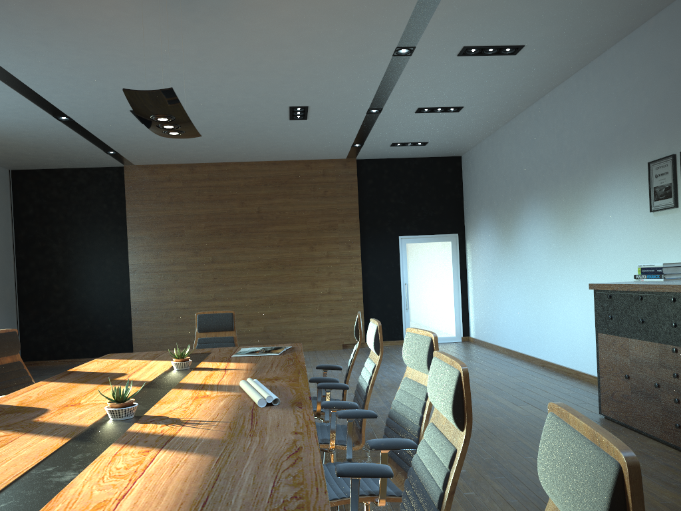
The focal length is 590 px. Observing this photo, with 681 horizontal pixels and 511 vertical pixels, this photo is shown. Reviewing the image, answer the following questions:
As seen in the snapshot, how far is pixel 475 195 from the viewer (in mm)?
11025

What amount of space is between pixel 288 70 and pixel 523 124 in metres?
3.92

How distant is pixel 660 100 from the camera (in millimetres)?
5514

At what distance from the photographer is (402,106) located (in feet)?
26.6

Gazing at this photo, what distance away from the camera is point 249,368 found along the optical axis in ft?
13.4

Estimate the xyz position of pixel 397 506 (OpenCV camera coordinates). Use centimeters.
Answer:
(34, 135, 357)

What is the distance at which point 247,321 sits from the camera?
1135 centimetres

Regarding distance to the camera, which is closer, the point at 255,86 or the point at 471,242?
the point at 255,86

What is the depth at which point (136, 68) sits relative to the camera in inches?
246

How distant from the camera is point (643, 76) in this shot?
5748 mm

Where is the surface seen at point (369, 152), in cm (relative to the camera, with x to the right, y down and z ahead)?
(54, -244, 1099)

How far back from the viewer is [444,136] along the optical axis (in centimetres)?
1005

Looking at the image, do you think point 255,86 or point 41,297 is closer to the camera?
point 255,86

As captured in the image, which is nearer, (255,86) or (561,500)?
(561,500)

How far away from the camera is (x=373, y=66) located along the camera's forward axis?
6.51 m

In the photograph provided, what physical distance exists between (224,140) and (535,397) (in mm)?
6231

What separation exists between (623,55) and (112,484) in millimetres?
6322

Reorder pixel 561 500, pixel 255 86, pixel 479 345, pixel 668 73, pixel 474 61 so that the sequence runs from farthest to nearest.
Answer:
pixel 479 345, pixel 255 86, pixel 474 61, pixel 668 73, pixel 561 500

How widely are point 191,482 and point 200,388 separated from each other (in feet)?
5.38

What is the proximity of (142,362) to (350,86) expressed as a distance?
4.25 metres

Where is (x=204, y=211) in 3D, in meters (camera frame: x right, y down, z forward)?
(-2.60, -1.35, 11.27)

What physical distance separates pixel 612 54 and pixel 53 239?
9.77 meters

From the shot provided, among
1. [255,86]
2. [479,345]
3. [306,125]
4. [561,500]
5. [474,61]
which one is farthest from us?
[479,345]
